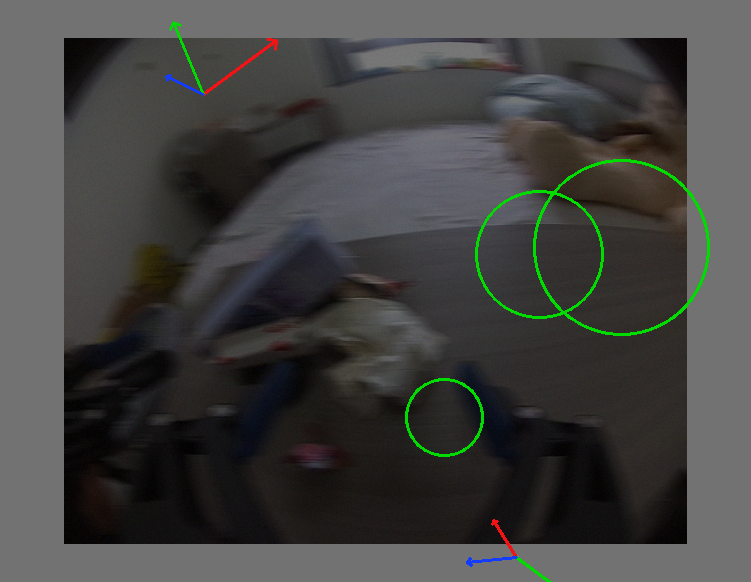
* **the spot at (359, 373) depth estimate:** 12.7 cm
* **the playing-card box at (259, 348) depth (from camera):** 15.3 cm
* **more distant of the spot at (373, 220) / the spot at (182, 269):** The spot at (182, 269)
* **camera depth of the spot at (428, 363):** 12.2 cm
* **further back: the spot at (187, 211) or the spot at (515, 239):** The spot at (187, 211)
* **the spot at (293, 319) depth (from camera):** 16.2 cm
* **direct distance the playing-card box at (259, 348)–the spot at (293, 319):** 3.3 cm
